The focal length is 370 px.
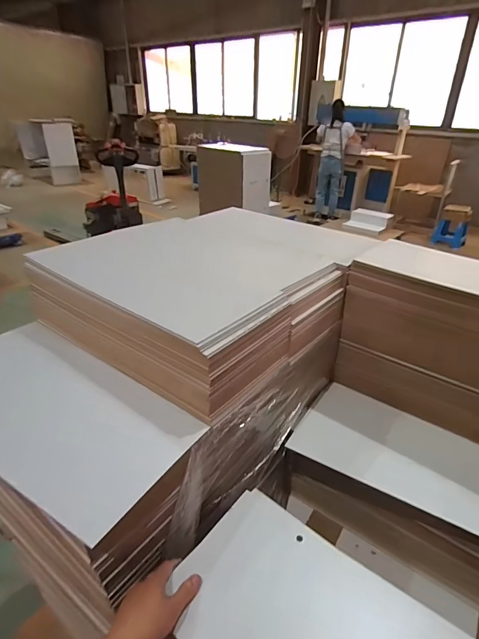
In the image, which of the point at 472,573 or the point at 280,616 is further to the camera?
the point at 472,573

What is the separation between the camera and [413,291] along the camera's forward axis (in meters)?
0.780

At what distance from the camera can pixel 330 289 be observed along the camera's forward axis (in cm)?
76.5

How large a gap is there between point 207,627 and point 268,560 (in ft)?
0.360

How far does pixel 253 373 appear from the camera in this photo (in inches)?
24.60

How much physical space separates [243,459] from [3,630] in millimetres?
1268

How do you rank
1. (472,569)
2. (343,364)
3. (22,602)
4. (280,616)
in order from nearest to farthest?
(280,616), (472,569), (343,364), (22,602)

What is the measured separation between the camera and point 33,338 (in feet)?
2.665

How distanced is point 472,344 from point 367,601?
0.521 metres

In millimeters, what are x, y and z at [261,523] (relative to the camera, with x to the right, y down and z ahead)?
(34, 309, 549)

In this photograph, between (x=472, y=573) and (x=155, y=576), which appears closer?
(x=155, y=576)

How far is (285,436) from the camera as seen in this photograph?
755mm

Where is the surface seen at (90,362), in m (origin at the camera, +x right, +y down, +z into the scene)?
(-0.367, 0.109, 0.938)

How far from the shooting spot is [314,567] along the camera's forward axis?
504mm

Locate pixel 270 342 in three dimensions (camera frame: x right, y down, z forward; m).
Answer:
(0.055, 0.043, 0.642)

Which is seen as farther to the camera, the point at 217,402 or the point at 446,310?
the point at 446,310

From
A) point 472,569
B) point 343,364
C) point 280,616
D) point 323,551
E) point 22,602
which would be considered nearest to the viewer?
point 280,616

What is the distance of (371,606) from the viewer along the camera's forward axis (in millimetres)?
461

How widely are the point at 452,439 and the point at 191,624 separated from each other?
611 millimetres

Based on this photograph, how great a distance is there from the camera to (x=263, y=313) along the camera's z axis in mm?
614

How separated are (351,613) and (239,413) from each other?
30.8 centimetres

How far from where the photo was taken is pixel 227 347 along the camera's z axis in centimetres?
55.0

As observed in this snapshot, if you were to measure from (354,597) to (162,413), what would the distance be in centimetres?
71.6
